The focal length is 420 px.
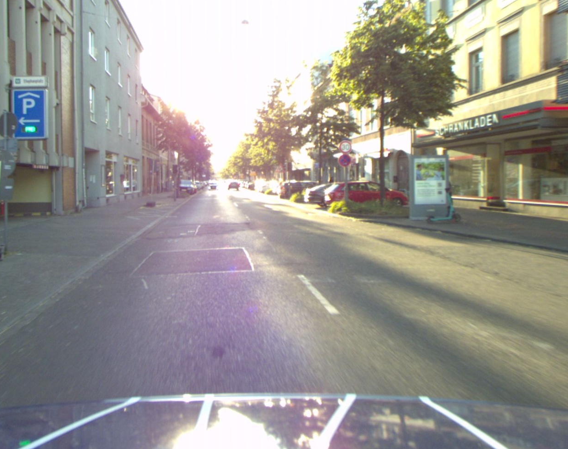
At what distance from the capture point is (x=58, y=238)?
11617mm

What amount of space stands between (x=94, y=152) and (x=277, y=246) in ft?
52.2

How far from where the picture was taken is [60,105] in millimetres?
16231

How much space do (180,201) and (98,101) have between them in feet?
41.6

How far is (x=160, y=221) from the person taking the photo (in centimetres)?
1765

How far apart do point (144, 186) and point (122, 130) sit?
11054 mm

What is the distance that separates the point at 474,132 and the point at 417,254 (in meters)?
11.5

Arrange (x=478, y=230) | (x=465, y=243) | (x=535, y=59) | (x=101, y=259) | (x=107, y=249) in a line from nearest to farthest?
(x=101, y=259) → (x=107, y=249) → (x=465, y=243) → (x=478, y=230) → (x=535, y=59)

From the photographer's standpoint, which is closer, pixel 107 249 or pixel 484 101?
pixel 107 249

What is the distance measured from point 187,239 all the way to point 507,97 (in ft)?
49.9

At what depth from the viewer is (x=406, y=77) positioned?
1797 cm

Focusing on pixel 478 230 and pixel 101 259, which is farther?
pixel 478 230

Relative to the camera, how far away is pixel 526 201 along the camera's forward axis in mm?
18799

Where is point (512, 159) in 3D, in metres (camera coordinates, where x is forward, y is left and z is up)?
(19.25, -9.21, 2.79)

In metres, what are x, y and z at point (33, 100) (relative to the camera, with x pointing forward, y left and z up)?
(11.42, 7.71, 3.77)

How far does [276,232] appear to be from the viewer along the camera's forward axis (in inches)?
536

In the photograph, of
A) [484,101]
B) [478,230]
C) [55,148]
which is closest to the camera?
[478,230]

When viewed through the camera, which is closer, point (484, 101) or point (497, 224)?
point (497, 224)

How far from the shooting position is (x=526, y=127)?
1592 cm

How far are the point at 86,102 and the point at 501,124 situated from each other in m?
18.2

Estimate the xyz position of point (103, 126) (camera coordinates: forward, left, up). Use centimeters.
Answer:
(2222, 1045, 562)

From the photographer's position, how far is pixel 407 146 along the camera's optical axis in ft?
93.4

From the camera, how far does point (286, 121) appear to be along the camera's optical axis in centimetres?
4206
